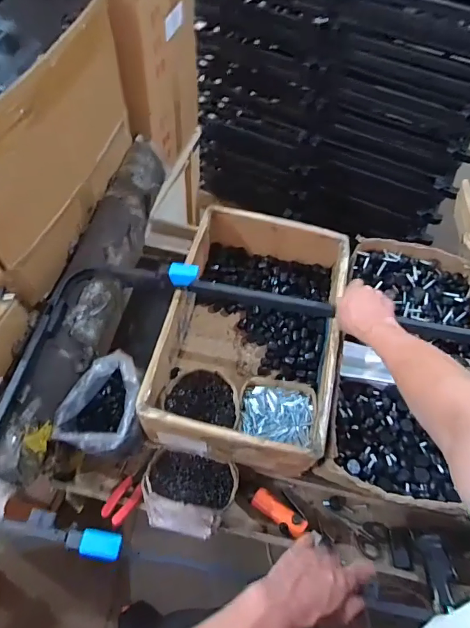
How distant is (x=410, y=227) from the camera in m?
1.668

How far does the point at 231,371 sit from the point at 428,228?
115.5cm

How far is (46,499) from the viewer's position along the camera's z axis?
1.378m

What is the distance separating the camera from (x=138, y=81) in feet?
3.344

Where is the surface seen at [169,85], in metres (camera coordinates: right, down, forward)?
(-0.175, -0.611, 1.168)

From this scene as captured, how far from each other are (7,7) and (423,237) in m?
1.470

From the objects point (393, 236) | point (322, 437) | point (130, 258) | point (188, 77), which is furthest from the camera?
point (393, 236)

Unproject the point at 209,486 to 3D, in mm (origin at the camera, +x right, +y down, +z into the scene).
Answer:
(-50, 340, 859)

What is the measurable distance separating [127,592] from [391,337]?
1.217 meters

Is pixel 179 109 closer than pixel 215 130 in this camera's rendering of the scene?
Yes

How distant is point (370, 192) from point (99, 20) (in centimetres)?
112.9

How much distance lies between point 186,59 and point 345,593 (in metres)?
1.268

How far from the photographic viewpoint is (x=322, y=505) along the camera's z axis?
0.908 m

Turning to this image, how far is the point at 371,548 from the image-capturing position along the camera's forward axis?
878mm

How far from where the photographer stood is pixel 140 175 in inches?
42.10

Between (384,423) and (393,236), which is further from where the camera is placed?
(393,236)

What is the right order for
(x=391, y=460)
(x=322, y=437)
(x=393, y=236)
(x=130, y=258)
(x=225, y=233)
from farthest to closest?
1. (x=393, y=236)
2. (x=225, y=233)
3. (x=130, y=258)
4. (x=391, y=460)
5. (x=322, y=437)

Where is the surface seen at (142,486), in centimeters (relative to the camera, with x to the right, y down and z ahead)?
(-17.6, 32.9, 83.0)

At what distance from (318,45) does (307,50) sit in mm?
39

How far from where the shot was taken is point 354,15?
1.285 metres

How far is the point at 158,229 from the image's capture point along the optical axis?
4.323 feet

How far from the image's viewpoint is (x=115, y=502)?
0.864 meters

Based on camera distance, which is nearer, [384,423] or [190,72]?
[384,423]
